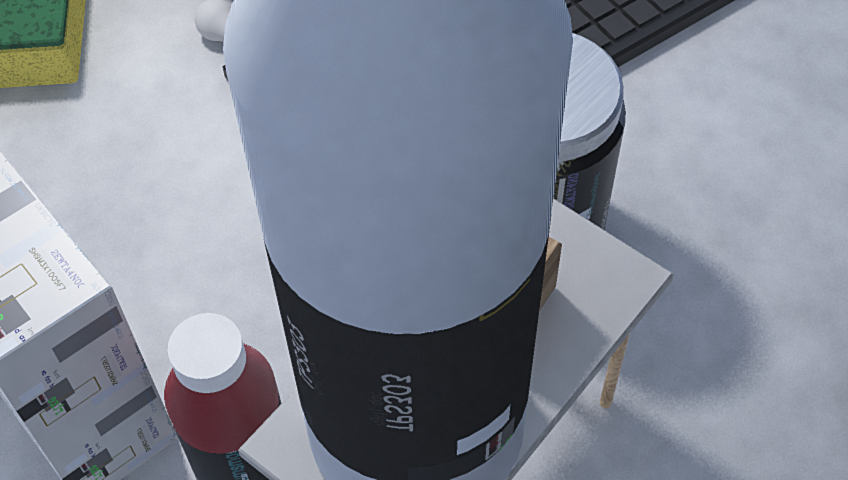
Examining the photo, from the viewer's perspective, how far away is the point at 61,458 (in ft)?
1.878

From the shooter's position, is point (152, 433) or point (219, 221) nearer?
point (152, 433)

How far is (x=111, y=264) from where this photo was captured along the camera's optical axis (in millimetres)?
692

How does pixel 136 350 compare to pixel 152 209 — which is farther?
pixel 152 209

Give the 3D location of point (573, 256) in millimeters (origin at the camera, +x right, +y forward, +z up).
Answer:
(66, 556, -7)

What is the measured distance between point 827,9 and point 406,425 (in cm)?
49.3

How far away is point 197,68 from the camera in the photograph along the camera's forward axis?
2.512 feet

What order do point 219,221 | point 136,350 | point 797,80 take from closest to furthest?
point 136,350
point 219,221
point 797,80

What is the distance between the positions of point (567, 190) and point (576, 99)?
4.4cm

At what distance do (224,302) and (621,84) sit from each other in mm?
240

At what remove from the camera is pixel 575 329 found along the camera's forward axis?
1.761 ft

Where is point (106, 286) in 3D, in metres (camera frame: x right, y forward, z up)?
(-0.127, 0.508, -0.019)

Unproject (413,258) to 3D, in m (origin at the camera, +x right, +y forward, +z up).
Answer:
(-0.003, 0.327, -0.005)

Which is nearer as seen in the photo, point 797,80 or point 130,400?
point 130,400

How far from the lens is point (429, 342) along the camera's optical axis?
1.203ft

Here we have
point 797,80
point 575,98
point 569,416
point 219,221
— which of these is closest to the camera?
point 575,98

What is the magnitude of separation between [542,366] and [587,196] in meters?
0.119

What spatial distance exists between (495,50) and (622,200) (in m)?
0.431

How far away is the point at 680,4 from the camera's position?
2.523 ft

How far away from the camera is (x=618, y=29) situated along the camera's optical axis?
2.477ft

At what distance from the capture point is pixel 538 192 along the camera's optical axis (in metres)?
0.335

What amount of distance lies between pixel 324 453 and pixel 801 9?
0.468m

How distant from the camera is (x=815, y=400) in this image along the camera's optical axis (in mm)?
642
